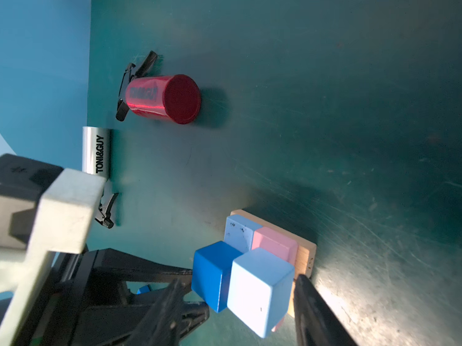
Moving the light-blue block at pixel 262,275 horizontally to reach the silver cylinder: right or left?
A. left
B. right
A. left

If the silver cylinder stays put, does the light-blue block at pixel 262,275 need a nudge closer to the camera or farther from the camera to meet it?
A. farther
B. closer
A. farther

Image-space vertical direction needed to move the light-blue block at pixel 262,275 onto the silver cylinder: up or down?
A. up
B. down
A. up

